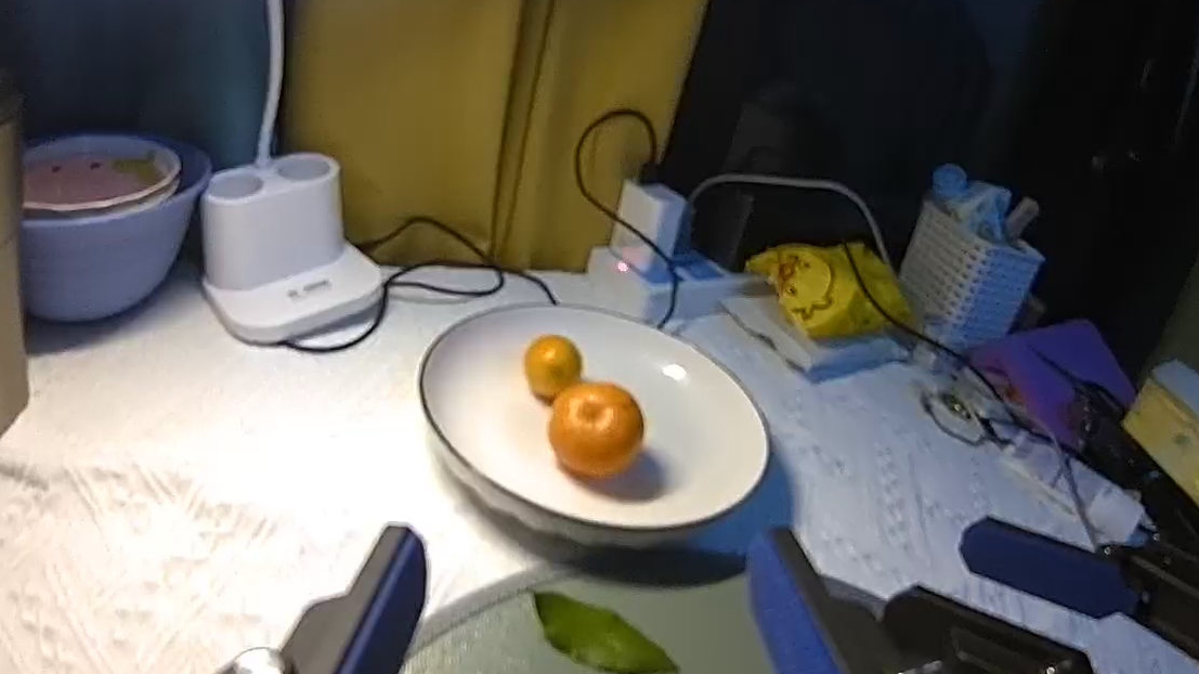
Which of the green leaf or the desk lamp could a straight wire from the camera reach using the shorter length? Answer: The green leaf
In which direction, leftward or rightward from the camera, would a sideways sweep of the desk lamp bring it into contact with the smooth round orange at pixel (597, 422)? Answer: Rightward
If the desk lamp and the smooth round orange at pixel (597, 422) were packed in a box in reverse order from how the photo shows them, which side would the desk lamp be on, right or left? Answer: Right
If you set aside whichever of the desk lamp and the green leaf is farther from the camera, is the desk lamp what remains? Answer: No
